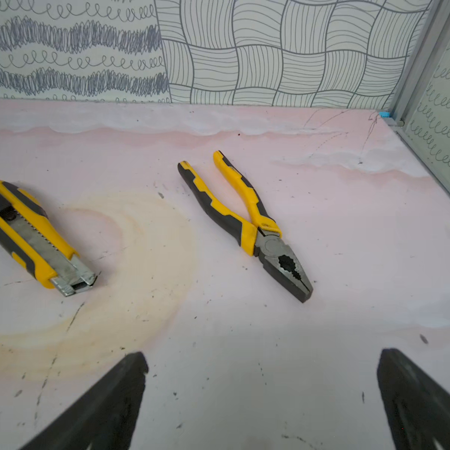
1. The yellow utility knife located at (27, 233) is to the right of the end effector, true?
A. Yes
B. No
B.
2. how much further forward from the fingertips to the yellow utility knife located at (27, 233)
A. 0.103 meters
B. 0.036 meters
C. 0.061 meters
D. 0.175 meters
A.
